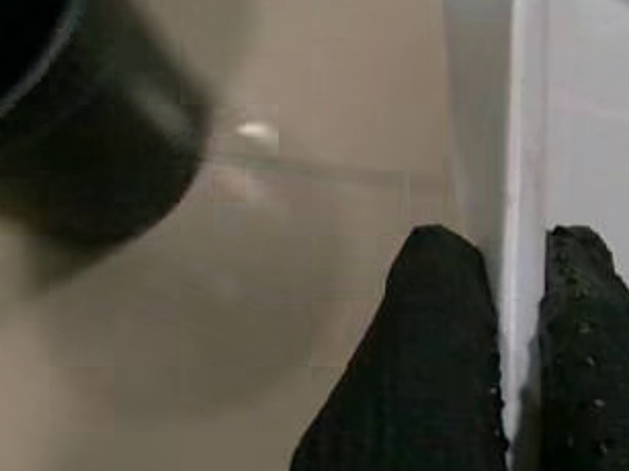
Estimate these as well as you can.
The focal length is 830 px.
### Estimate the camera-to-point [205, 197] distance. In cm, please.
74.9 centimeters

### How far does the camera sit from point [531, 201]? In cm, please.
8.0 centimeters

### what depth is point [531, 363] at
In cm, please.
7.4 centimeters

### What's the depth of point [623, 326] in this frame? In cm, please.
6.7 centimeters

